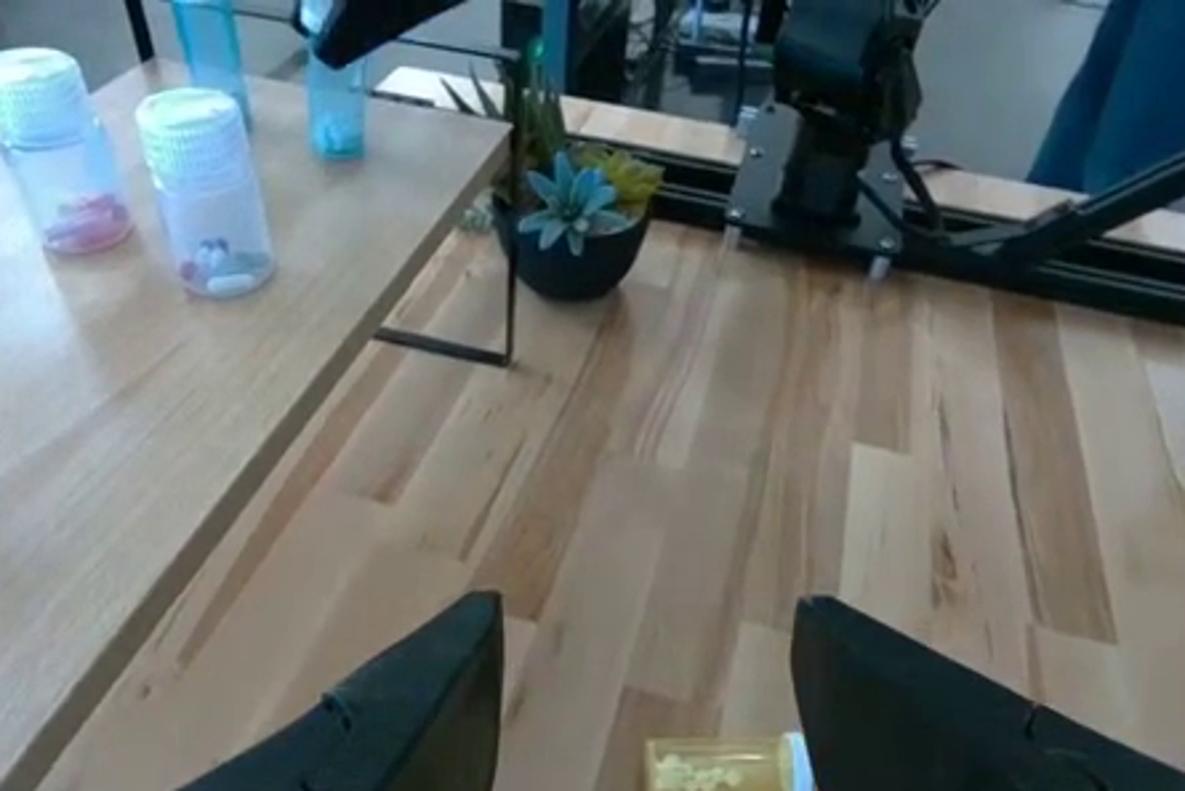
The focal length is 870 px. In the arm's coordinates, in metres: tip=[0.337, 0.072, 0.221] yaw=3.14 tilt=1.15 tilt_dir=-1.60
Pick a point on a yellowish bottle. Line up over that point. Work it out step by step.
Yellowish bottle: at (744, 768)
Going straight down, the gripper lands: below the picture
Offset right in the picture ≈ 0.069 m
Offset up in the picture ≈ 0.109 m
Picture right, in the arm's axes = (cos(yaw), sin(yaw)) = (cos(3.14), sin(3.14)) = (-1.000, 0.002)
Picture up, in the arm's axes = (-sin(yaw), cos(yaw)) = (-0.002, -1.000)
Move = offset right × picture right + offset up × picture up = 0.069 × (-1.000, 0.002) + 0.109 × (-0.002, -1.000) = (-0.069, -0.109) m
Goal = tip + move = (0.337, 0.072) + (-0.069, -0.109) = (0.268, -0.037) m
Length of the move = √((-0.069)² + (-0.109)²) = 0.129 m
Lined up before the move (within 0.02 m)? 0.129 ≥ 0.02, so no
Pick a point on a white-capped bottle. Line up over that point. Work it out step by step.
White-capped bottle: at (193, 131)
Going straight down, the gripper lands: below the picture
Offset right in the picture ≈ -0.135 m
Offset up in the picture ≈ 0.214 m
Picture right, in the arm's axes = (cos(yaw), sin(yaw)) = (cos(3.14), sin(3.14)) = (-1.000, 0.002)
Picture up, in the arm's axes = (-sin(yaw), cos(yaw)) = (-0.002, -1.000)
Move = offset right × picture right + offset up × picture up = -0.135 × (-1.000, 0.002) + 0.214 × (-0.002, -1.000) = (0.135, -0.214) m
Goal = tip + move = (0.337, 0.072) + (0.135, -0.214) = (0.472, -0.142) m
Length of the move = √(0.135² + (-0.214)²) = 0.253 m
Lined up before the move (within 0.02 m)? 0.253 ≥ 0.02, so no
